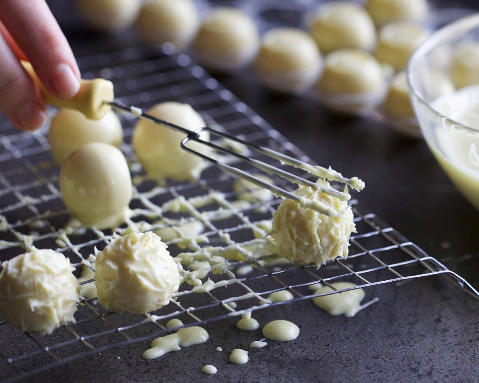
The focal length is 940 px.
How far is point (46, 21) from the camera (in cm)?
34.4
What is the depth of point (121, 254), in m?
0.309
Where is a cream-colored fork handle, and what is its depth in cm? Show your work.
Pixel: (83, 96)
Edges: (23, 66), (111, 107)
Size in pixels = √((111 − 23)² + (107 − 66)²) = 97 px
Physical size ≈ 3.7 cm
Depth = focal length × physical size / size in pixels = 940 × 3.7 / 97 = 35.9 cm
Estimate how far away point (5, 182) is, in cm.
39.5
